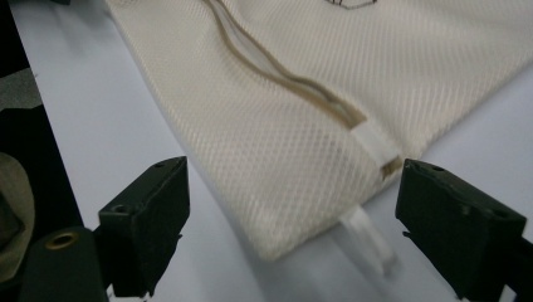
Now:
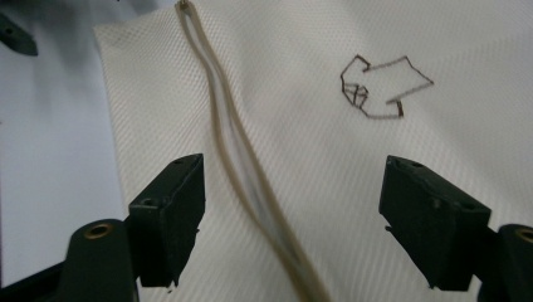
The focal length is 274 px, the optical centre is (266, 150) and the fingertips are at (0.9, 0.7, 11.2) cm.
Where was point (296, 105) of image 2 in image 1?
[285, 11]
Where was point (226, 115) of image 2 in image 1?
[230, 26]
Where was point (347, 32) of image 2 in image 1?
out of view
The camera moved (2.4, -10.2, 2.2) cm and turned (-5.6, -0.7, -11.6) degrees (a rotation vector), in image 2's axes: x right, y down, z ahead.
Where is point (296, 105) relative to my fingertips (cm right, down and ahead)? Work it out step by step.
In image 1: (285, 11)
Lens distortion: small
Without the rotation = (285, 11) rotated by (5.6, 0.7, 11.6) degrees = (321, -17)
Shift in y = -17 - 105 = -122 px
Pixels from centre = -17 - 150 = -167 px
Depth = (focal length * move down - pixels from centre * move ahead) / shift = (274 * (-10.2) - (-167) * 2.2) / (-122) = (-2794.8 - (-367.4)) / (-122) = -2427.4 / (-122) = 19.9 cm
Right of the camera = (x - centre x) * depth / focal length = (296 - 266) * 19.9 / 274 = 2.2 cm
Down from the camera = (y - centre y) * depth / focal length = (105 - 150) * 19.9 / 274 = -3.3 cm
From the fingertips = (right, down, depth) - fingertips = (2.2, -3.3, 19.9) - (0.9, 0.7, 11.2) = (1.3, -4.0, 8.7) cm
Between the fingers? no
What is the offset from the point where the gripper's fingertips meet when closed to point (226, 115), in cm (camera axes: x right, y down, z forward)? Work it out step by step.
In image 1: (230, 26)
Lens distortion: small
Without the rotation = (230, 26) rotated by (5.6, 0.7, 11.6) degrees = (261, -12)
Shift in y = -12 - 115 = -127 px
Pixels from centre = -12 - 150 = -162 px
Depth = (focal length * move down - pixels from centre * move ahead) / shift = (274 * (-10.2) - (-162) * 2.2) / (-127) = (-2794.8 - (-356.4)) / (-127) = -2438.4 / (-127) = 19.2 cm
Right of the camera = (x - centre x) * depth / focal length = (226 - 266) * 19.2 / 274 = -2.8 cm
Down from the camera = (y - centre y) * depth / focal length = (115 - 150) * 19.2 / 274 = -2.5 cm
From the fingertips = (right, down, depth) - fingertips = (-2.8, -2.5, 19.2) - (0.9, 0.7, 11.2) = (-3.7, -3.2, 8.0) cm
Between the fingers? no
